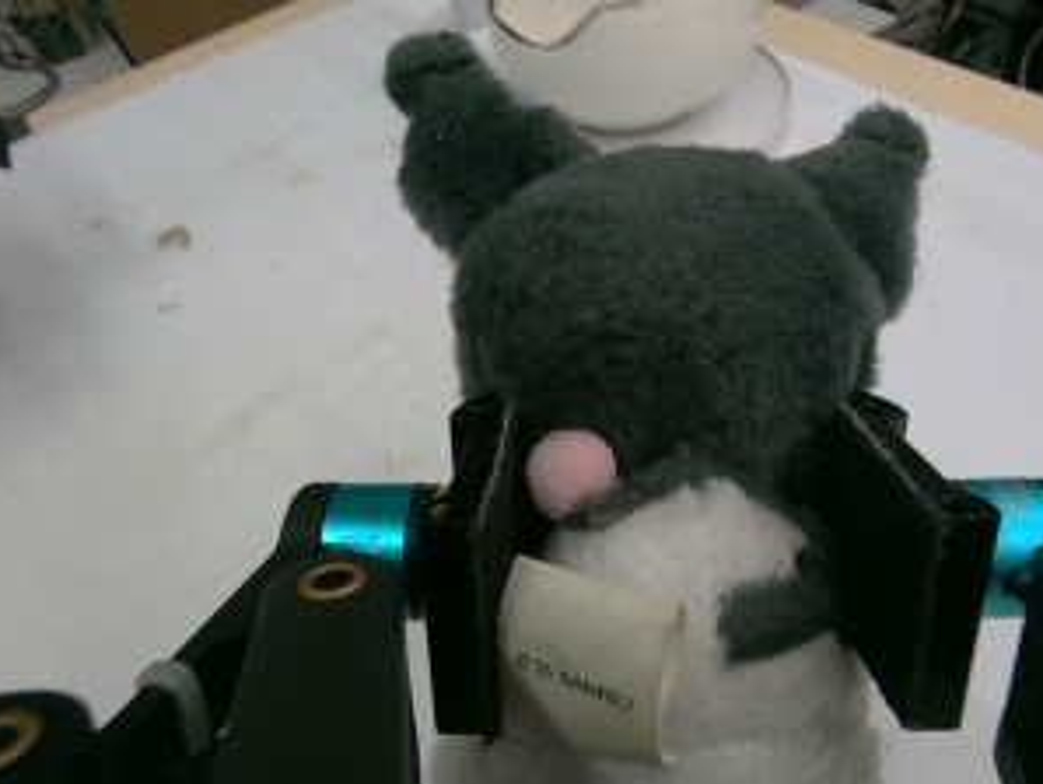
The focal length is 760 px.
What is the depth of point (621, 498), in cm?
8.0
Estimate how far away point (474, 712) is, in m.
0.075
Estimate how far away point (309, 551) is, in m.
0.077
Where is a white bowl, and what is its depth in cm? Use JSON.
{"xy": [656, 57], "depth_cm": 32.9}
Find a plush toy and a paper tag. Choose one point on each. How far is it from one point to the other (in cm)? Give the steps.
Plush toy: pixel (680, 288), depth ≈ 7.9 cm
Paper tag: pixel (589, 635), depth ≈ 7.2 cm
Difference in the image plane ≈ 3.5 cm
Depth difference = 7.9 - 7.2 = 0.7 cm
Total distance = √(difference in the image plane² + depth difference²) = √(3.5² + 0.7²) = 3.6 cm
